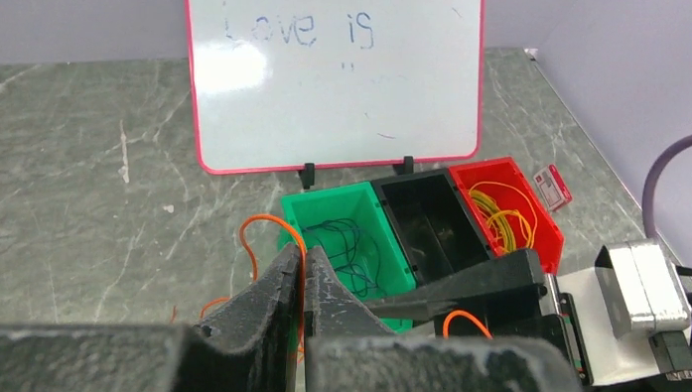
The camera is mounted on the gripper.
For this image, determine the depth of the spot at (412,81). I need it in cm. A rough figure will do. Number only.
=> 62
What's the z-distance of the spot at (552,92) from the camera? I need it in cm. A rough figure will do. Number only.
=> 90
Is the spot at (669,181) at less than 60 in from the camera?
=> yep
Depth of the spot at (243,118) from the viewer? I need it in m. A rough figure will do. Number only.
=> 0.56
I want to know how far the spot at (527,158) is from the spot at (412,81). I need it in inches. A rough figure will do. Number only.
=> 11
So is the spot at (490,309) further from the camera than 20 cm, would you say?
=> yep
